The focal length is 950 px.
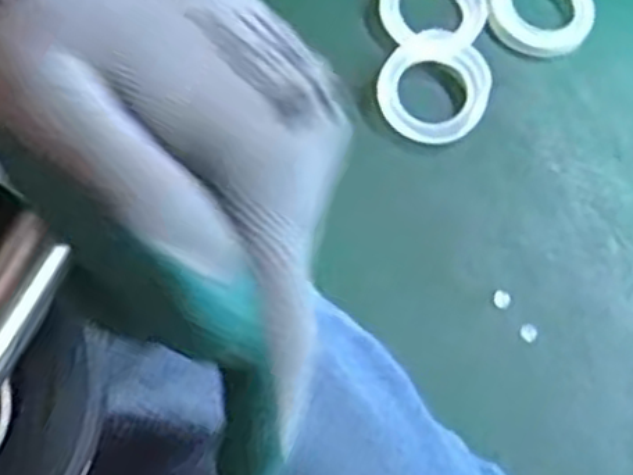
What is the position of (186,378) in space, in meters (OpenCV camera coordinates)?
(-0.044, 0.048, 0.324)

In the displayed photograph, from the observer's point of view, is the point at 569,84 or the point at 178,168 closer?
the point at 178,168

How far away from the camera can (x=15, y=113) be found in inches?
6.92

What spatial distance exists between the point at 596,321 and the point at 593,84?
0.14 meters

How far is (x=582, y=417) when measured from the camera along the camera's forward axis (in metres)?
0.48

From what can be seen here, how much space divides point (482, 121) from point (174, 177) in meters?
0.36

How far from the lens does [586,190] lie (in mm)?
517

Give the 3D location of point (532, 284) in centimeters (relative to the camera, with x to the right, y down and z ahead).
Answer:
(10.8, 2.3, 49.5)

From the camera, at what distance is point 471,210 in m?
0.50

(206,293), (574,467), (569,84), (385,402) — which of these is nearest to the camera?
(206,293)

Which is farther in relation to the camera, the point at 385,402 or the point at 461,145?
the point at 461,145

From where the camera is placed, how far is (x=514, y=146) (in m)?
0.52

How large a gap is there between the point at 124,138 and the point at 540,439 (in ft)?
1.15

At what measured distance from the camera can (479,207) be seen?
502 mm

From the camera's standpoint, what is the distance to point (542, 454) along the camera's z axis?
18.78 inches

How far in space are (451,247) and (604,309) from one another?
82 millimetres

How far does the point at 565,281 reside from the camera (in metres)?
0.50

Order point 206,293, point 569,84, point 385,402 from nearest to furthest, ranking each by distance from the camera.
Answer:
point 206,293, point 385,402, point 569,84

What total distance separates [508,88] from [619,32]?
0.08 metres

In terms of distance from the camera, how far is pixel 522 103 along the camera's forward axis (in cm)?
53.2

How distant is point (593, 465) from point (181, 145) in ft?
1.16

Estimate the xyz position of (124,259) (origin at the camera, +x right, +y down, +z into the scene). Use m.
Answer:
(-0.036, 0.004, 0.179)
